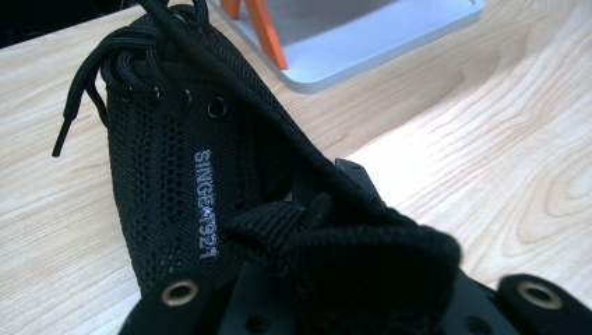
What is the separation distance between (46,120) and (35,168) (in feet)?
0.224

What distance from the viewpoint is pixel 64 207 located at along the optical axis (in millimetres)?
210

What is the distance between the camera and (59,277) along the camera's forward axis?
0.570 feet

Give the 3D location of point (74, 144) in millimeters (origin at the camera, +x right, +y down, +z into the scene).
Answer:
(-193, -20, 261)

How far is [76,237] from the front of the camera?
0.642 ft

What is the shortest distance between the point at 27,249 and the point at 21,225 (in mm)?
20

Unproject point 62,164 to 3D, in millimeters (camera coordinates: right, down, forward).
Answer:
(-186, -3, 239)

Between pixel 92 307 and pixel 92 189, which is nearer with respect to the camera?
pixel 92 307

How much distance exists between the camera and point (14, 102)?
0.903 feet

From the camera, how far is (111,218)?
0.216m

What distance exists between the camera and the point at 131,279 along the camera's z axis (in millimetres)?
187

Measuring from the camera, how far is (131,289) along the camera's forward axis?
183 mm

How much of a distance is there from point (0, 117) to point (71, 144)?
0.197 feet

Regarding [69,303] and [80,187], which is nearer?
[69,303]

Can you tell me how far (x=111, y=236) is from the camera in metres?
0.205

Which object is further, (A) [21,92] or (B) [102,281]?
(A) [21,92]

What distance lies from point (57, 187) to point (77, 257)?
0.219 ft

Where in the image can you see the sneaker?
(210,182)
